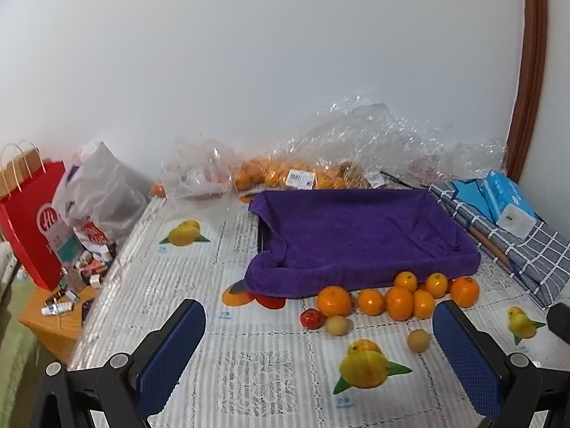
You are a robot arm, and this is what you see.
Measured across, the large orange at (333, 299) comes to 4.0cm.
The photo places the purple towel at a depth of 43.8cm.
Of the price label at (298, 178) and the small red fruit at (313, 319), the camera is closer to the small red fruit.
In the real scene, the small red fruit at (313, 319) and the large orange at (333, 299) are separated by 3.2cm, point to point.
